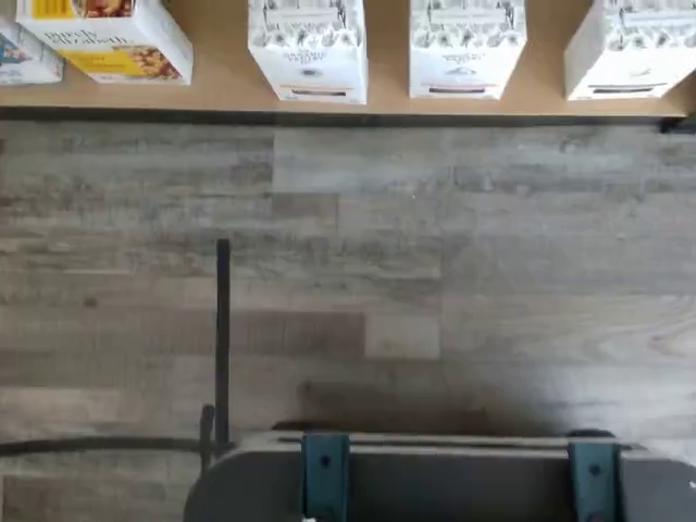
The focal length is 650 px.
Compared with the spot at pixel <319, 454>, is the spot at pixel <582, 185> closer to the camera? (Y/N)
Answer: N.
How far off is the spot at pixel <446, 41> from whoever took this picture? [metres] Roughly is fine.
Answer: 0.70
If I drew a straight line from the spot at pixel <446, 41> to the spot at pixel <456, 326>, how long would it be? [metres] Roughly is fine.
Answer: 0.39
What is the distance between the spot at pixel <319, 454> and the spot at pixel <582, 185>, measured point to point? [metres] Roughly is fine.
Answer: 0.57
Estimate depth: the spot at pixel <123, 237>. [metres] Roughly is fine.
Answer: 0.97
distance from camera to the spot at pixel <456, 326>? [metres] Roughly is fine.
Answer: 0.92
